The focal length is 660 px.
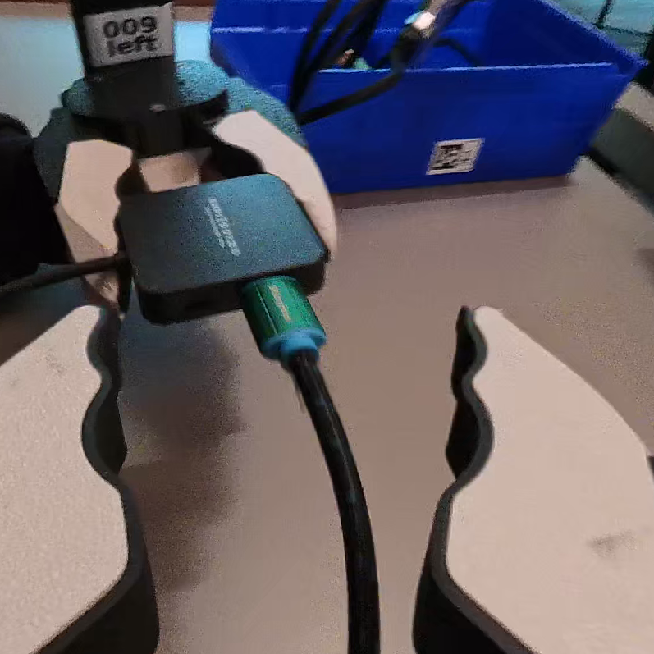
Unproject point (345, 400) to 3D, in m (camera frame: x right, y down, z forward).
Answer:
(0.009, 0.042, 0.366)

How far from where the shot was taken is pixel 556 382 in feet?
0.347

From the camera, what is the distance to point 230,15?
1.920ft

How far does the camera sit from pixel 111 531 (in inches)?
2.97

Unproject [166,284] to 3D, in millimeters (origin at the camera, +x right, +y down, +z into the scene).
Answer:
(-50, -13, 199)

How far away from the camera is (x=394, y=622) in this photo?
27.8 cm

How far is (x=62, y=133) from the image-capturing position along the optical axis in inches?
10.81

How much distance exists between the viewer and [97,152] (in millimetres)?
265

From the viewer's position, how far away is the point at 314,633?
0.880 ft

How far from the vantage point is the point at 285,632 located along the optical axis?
26.7cm

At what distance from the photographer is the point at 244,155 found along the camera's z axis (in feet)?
0.881

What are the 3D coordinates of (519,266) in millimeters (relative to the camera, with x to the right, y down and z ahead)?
(137, -43, 490)
